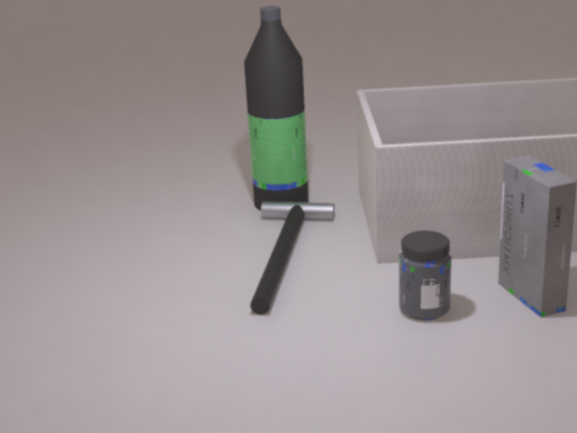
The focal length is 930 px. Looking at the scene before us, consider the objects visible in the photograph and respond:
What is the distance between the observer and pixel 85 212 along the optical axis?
4.906ft

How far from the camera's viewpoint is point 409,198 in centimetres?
124.5

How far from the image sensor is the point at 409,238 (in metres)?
1.132

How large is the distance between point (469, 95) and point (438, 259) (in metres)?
0.429

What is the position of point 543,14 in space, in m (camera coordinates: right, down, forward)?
(0.711, -0.564, 2.595)

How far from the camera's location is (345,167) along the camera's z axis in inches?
63.72

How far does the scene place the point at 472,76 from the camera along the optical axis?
2082 millimetres

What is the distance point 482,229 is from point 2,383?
0.647 metres

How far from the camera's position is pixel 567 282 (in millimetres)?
1126

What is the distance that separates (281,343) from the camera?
1112 millimetres

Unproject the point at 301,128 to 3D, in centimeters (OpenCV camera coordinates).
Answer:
(2.0, -13.4, 141.7)

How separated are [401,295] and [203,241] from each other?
1.164 ft

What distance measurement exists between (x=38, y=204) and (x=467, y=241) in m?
0.707

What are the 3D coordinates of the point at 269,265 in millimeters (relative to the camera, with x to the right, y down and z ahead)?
(-26, 66, 1241)

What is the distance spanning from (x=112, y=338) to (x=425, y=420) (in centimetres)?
40.5

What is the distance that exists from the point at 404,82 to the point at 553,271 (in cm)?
102.2

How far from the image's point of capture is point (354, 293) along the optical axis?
1.212m

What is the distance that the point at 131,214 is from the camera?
4.855 ft
